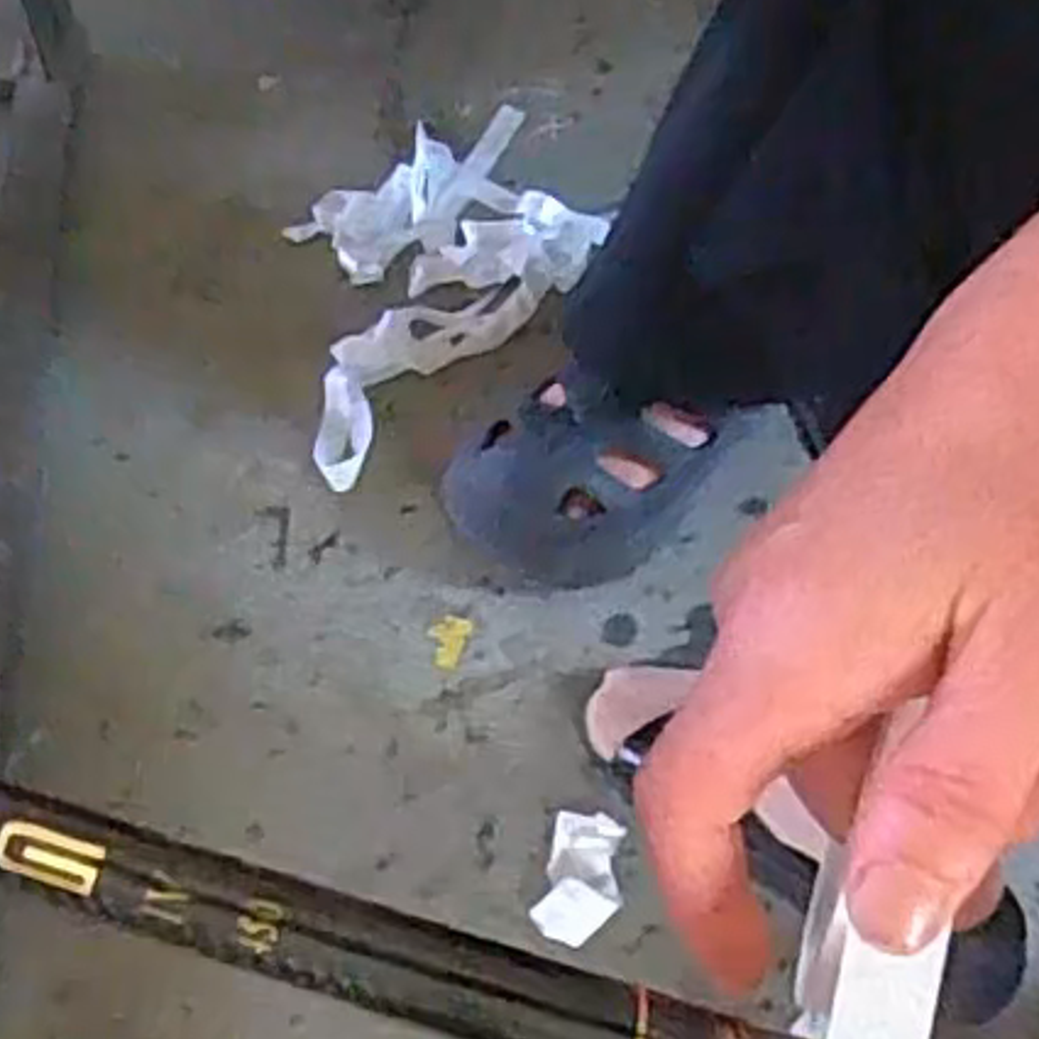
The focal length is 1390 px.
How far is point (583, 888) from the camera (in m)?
0.698
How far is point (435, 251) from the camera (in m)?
0.864
